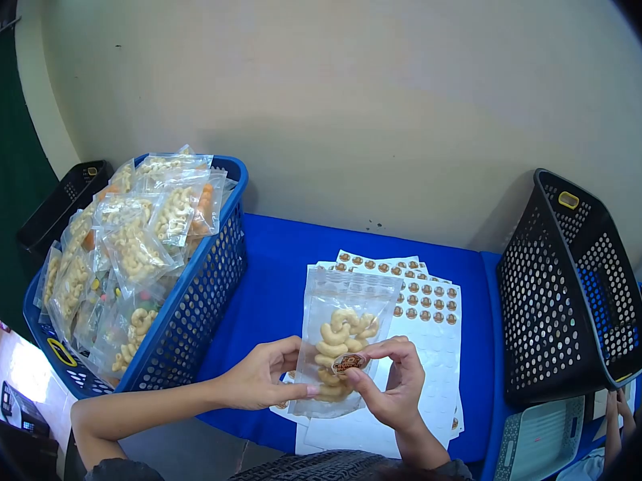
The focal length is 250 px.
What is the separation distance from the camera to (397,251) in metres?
0.722

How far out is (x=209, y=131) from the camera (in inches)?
23.69

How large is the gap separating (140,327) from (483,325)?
2.448ft

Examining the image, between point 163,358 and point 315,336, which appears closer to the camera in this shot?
point 315,336

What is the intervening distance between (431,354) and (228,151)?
755 mm

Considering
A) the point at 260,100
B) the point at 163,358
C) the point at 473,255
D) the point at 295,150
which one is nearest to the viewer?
the point at 163,358

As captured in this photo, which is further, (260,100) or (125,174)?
(260,100)

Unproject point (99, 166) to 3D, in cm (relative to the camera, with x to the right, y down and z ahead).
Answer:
(-101.3, -33.2, 74.4)

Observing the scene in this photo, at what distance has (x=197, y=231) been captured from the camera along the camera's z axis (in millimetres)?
362

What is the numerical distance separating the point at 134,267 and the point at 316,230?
561 mm

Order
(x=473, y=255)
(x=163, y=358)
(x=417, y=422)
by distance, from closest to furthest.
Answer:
(x=417, y=422) → (x=163, y=358) → (x=473, y=255)

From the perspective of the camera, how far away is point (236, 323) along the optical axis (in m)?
0.563

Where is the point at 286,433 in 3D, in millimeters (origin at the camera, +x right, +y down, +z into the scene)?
(-67, 411, 399)

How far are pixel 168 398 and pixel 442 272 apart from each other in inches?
28.19

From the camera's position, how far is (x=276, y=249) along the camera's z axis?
0.713 m

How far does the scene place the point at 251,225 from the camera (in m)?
0.766

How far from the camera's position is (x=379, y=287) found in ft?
0.783

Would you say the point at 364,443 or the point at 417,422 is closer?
the point at 417,422

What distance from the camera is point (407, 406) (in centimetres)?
18.9

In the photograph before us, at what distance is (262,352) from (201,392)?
7.6cm

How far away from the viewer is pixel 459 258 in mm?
705

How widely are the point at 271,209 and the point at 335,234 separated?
8.46 inches

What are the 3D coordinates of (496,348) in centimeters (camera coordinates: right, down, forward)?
(46.6, 28.9, 48.1)
